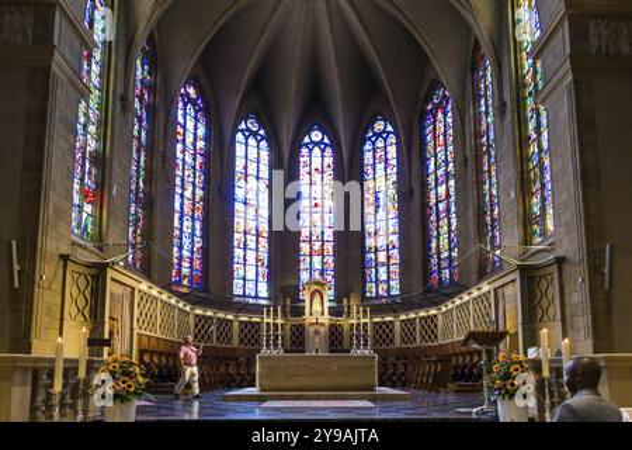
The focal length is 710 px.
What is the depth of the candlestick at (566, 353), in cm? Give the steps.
Edges: (565, 337), (565, 365)
Real size: about 30.5 cm
Size in pixels = 365 - 337 = 28 px
Distance from the camera = focal length * real size / size in pixels = 710 * 30.5 / 28 = 773.4 cm
